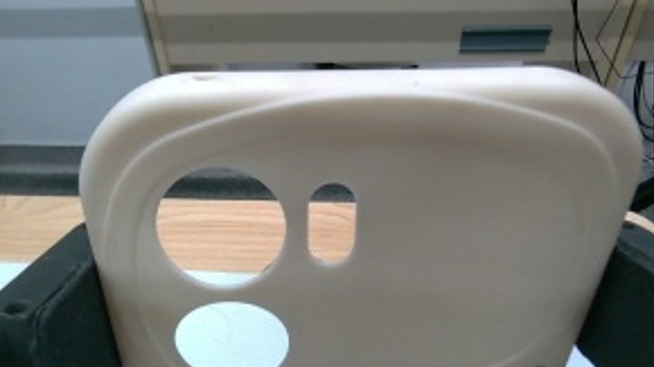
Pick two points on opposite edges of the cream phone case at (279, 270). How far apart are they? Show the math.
Actual size ≈ 7.6 cm
Endpoints: (100, 270), (601, 270)
Size in pixels = 601 − 100 = 501 px
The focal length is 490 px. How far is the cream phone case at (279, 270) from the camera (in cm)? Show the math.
Distance from the camera = focal length × actual size ÷ size in pixels = 490 × 7.6 ÷ 501 = 7.4 cm
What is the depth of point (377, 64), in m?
1.30
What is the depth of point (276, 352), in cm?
25.4
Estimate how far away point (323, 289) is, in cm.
7.4
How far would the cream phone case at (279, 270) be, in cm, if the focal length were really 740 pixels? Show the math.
Distance from the camera = focal length × actual size ÷ size in pixels = 740 × 7.6 ÷ 501 = 11.2 cm
